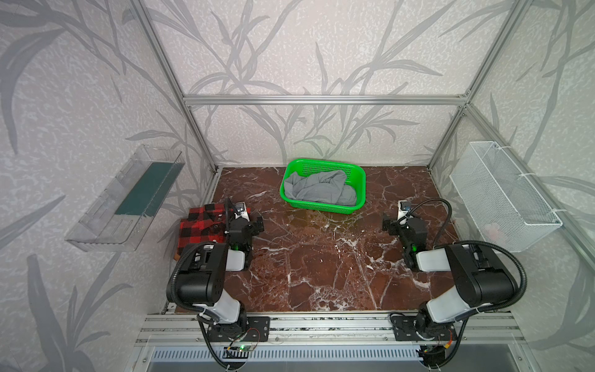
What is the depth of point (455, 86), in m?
0.95
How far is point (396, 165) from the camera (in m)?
1.28
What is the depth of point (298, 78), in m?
0.93
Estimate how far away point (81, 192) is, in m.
0.57
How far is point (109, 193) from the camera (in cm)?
64.1
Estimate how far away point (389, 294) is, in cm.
83.1
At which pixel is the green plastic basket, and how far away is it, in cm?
(326, 186), 109.3 cm
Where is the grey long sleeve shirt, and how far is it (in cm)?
(329, 187), 109.2 cm
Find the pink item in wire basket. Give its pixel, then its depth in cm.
(491, 229), 76.0 cm
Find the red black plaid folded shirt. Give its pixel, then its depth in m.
(207, 223), 0.916 m
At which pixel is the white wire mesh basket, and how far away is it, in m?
(497, 211), 0.817 m
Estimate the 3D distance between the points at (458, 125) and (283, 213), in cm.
90.4
